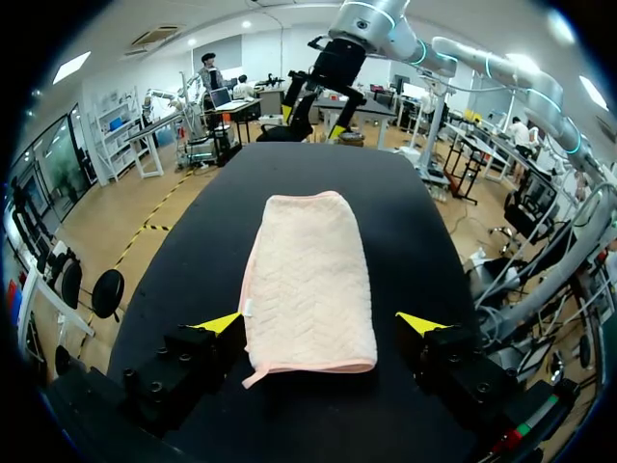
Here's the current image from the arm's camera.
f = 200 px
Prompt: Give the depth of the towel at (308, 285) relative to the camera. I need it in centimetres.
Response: Around 29.6 cm.

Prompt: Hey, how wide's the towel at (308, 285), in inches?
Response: 7.9 in wide.

